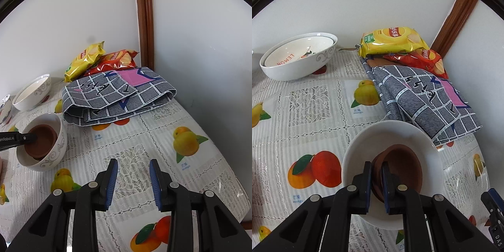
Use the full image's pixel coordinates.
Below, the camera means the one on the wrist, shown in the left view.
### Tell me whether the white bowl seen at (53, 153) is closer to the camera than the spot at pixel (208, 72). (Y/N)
Y

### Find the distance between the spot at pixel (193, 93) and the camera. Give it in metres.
roughly 0.358 m

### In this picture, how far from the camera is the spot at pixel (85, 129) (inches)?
roughly 9.7 in

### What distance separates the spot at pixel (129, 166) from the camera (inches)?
roughly 7.4 in

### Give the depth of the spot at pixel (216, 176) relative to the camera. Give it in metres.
roughly 0.148 m

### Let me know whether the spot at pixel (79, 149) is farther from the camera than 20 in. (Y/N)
N

